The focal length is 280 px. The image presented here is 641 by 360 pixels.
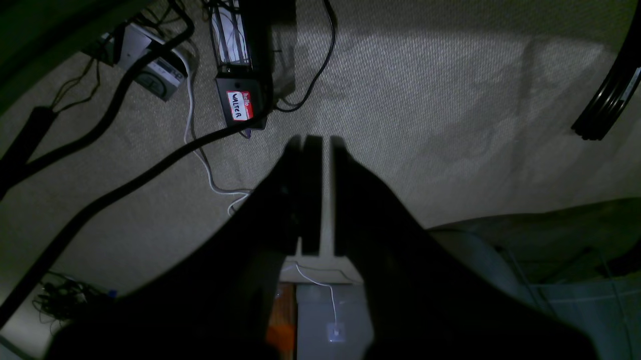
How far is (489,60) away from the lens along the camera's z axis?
0.628m

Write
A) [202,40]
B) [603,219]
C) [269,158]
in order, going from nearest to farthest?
[202,40] < [269,158] < [603,219]

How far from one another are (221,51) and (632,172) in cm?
135.8

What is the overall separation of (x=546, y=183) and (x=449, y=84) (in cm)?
60.1

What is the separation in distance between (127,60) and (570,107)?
1088 millimetres

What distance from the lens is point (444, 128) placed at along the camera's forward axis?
0.762 m

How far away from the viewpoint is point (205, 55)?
602 mm

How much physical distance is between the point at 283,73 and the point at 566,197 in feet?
3.651

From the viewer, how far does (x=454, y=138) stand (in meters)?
0.791

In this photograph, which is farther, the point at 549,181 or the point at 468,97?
the point at 549,181

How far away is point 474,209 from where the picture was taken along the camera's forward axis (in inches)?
40.99

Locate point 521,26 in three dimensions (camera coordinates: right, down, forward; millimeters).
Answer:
(425, -329, 579)

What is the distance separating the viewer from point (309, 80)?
2.113ft

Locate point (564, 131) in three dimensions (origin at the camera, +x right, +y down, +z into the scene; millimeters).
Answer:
(706, -143, 790)

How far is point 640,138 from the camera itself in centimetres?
82.4

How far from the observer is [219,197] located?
0.939 metres

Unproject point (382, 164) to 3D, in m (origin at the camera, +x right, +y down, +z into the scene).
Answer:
(0.190, -0.049, 0.851)

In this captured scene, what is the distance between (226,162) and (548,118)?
0.925m

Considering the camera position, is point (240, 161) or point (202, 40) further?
point (240, 161)

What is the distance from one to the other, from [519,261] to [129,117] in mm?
1708

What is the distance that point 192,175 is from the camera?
2.826 feet

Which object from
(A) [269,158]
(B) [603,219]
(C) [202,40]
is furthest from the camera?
(B) [603,219]

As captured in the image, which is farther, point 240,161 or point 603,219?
point 603,219
